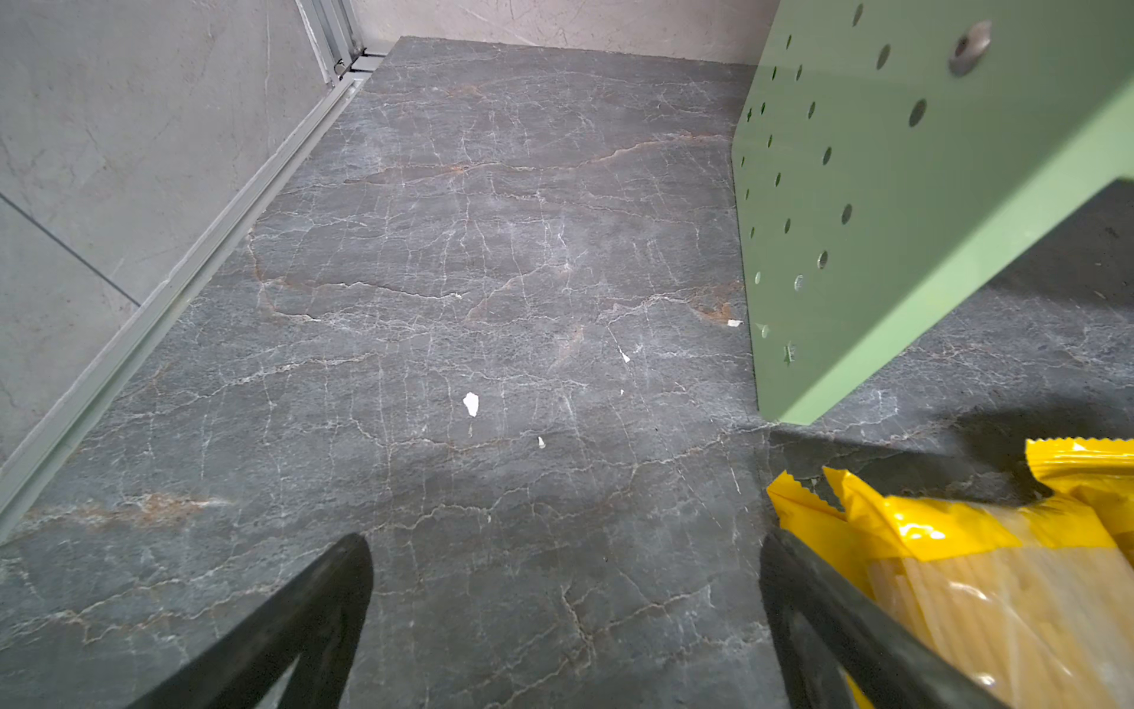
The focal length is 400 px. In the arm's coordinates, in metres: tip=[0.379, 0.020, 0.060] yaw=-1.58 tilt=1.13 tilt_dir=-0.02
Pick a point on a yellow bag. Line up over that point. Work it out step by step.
Yellow bag: pixel (981, 583)
Going straight down, the gripper lands at: (564, 593)
Offset right in the image: about 0.091 m
Offset up in the image: about -0.005 m (as if seen from straight overhead; perspective puts the point's pixel above the landing spot)
Image right, in the arm's axes = (cos(yaw), sin(yaw)) = (cos(-1.58), sin(-1.58)) = (-0.009, -1.000)
Image up, in the arm's axes = (-sin(yaw), cos(yaw)) = (1.000, -0.009)
Move = offset right * image right + offset up * image up = 0.091 * (-0.009, -1.000) + (-0.005) * (1.000, -0.009) = (-0.006, -0.091) m
New position = tip + move = (0.379, 0.020) + (-0.006, -0.091) = (0.373, -0.071) m
Distance to move = sqrt((-0.006)^2 + (-0.091)^2) = 0.091 m
Lined up already (within 0.02 m)? 0.091 >= 0.02, so no
